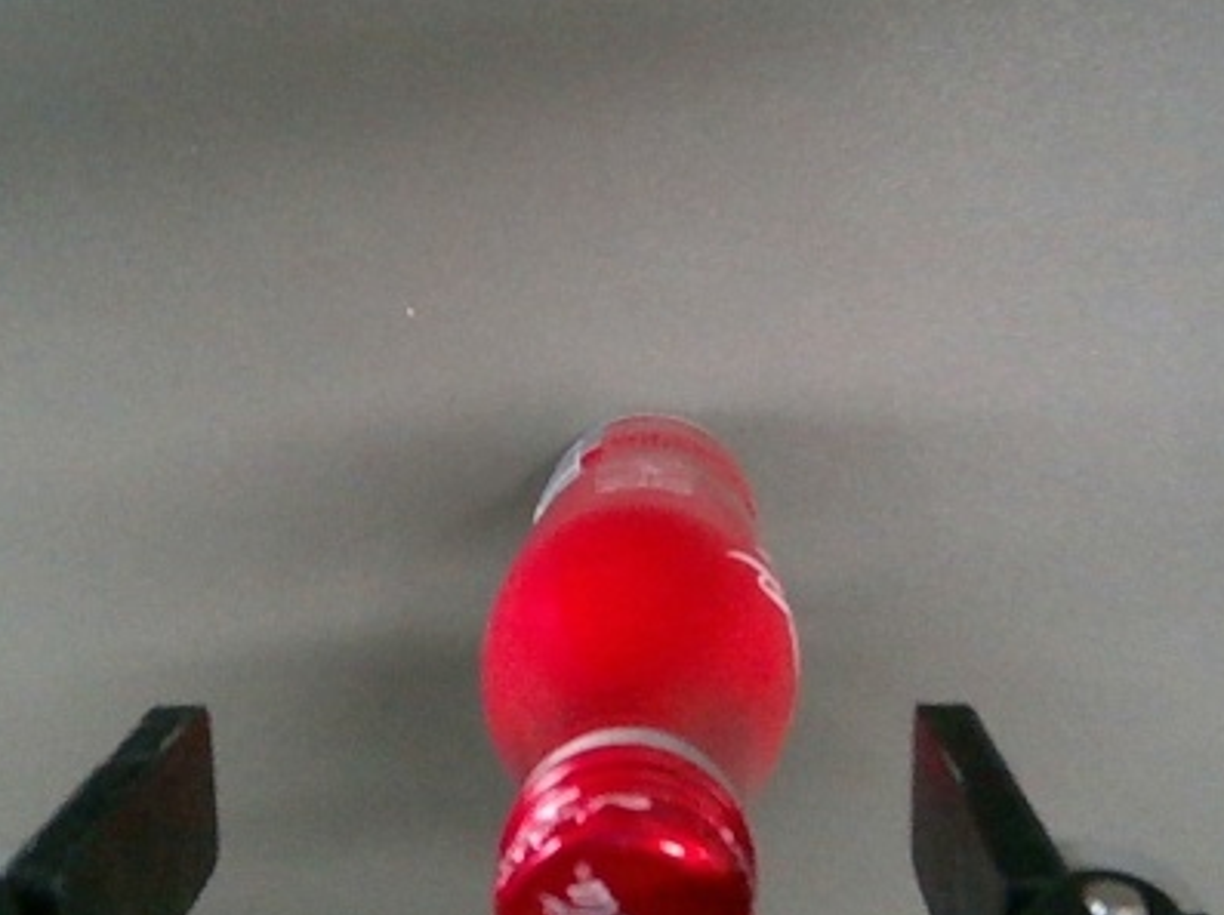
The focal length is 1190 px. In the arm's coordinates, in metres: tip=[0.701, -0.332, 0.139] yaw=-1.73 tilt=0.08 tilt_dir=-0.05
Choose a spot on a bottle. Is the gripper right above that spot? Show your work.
Bottle: at (642, 633)
Where the gripper would land: (549, 726)
Offset right in the picture ≈ 0.012 m
Offset up in the picture ≈ 0.012 m
Picture right, in the arm's axes = (cos(yaw), sin(yaw)) = (cos(-1.73), sin(-1.73)) = (-0.159, -0.987)
Picture up, in the arm's axes = (-sin(yaw), cos(yaw)) = (0.987, -0.159)
Move = offset right × picture right + offset up × picture up = 0.012 × (-0.159, -0.987) + 0.012 × (0.987, -0.159) = (0.010, -0.014) m
New position = tip + move = (0.701, -0.332) + (0.010, -0.014) = (0.711, -0.346) m
Distance to move = √(0.010² + (-0.014)²) = 0.017 m
Lined up (within 0.02 m)? 0.017 < 0.02, so yes
